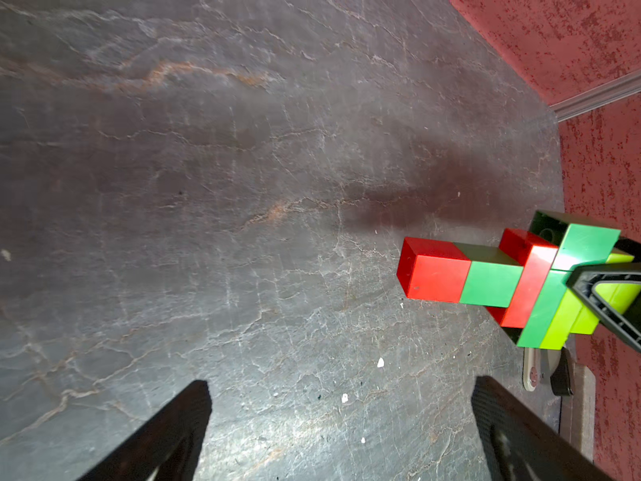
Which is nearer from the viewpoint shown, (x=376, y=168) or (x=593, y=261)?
(x=593, y=261)

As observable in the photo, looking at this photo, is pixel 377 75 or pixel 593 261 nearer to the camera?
pixel 593 261

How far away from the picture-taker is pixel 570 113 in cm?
62.9

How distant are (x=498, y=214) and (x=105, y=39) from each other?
1.618 ft

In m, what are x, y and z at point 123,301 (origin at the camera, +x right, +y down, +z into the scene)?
(-0.113, 0.033, 0.166)

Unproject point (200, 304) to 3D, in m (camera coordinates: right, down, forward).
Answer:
(-0.078, 0.039, 0.186)

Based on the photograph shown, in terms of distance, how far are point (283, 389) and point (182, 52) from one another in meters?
0.238

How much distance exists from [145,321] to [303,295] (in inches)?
4.15

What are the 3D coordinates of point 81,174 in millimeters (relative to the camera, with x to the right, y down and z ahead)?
(-133, -34, 162)

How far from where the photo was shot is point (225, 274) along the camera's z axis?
0.643 ft

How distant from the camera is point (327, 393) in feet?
0.752

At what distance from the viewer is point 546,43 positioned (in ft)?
1.554

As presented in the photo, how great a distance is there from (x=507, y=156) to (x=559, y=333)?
0.374 m

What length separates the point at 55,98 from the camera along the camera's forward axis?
15.9 cm

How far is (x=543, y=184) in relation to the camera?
0.538m

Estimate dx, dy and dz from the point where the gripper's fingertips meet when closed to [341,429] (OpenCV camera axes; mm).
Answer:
(11, 103, 138)

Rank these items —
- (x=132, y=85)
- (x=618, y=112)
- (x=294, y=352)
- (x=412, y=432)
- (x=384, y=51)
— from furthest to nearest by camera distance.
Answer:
1. (x=618, y=112)
2. (x=384, y=51)
3. (x=412, y=432)
4. (x=294, y=352)
5. (x=132, y=85)

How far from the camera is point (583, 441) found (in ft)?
1.470

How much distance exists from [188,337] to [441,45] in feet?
1.493

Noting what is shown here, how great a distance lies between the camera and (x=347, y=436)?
0.774 ft

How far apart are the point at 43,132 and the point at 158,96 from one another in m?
0.061

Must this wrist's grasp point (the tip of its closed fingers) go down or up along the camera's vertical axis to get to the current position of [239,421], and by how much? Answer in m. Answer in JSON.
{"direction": "down", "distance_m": 0.066}

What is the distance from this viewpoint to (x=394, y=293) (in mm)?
281

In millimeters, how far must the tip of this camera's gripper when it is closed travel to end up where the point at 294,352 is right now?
129

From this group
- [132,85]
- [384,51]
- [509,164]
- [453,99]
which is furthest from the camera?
[509,164]

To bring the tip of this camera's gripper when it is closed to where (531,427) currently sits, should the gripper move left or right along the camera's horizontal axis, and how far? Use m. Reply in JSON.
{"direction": "right", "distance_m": 0.047}

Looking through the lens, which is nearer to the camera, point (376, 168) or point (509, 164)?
point (376, 168)
